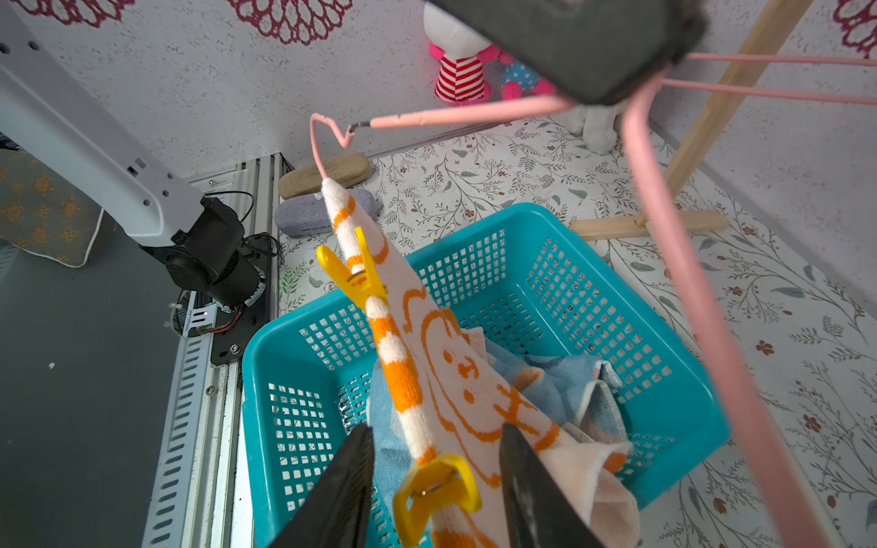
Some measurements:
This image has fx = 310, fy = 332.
With respect to the fingers, the light blue towel at 571,394 is located on the right.
With respect to the fingers, the teal basket at 519,276 is located on the right.
The distance between the lens and the teal basket at 519,276 is 41.4cm.
